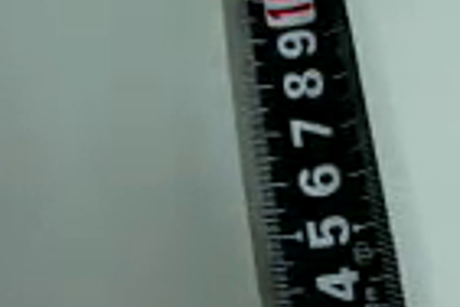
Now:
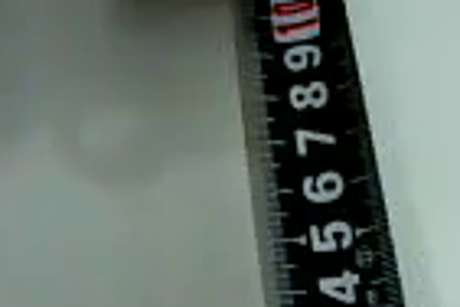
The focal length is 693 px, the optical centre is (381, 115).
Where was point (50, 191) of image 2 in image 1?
out of view
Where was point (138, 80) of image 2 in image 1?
out of view
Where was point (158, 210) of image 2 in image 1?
out of view
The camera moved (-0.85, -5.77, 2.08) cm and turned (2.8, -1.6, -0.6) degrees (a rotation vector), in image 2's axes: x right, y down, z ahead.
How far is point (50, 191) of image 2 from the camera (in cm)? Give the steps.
In image 1: out of view, so can't triangulate
Estimated depth ≈ 14.8 cm
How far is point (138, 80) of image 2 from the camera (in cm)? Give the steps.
In image 1: out of view, so can't triangulate
Estimated depth ≈ 15.9 cm
